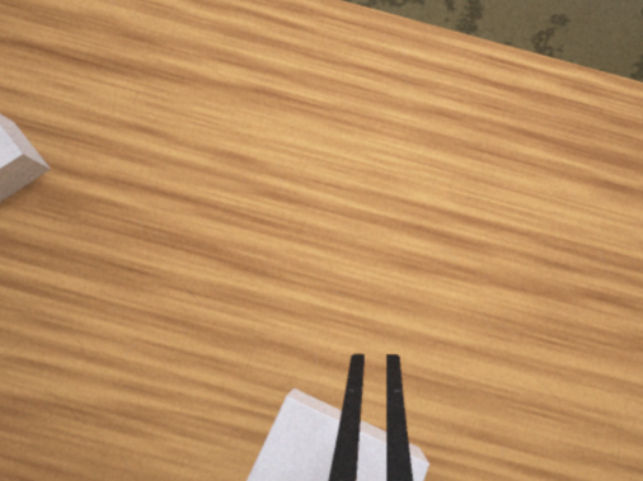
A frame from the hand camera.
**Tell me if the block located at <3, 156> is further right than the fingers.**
no

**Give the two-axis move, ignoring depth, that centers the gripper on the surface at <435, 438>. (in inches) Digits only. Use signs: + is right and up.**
1.3, -4.0

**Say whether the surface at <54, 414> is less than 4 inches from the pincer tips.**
no

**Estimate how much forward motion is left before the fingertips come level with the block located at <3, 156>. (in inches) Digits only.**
4.3

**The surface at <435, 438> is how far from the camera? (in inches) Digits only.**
9.4

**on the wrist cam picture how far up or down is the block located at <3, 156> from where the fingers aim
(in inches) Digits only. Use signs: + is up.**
1.8

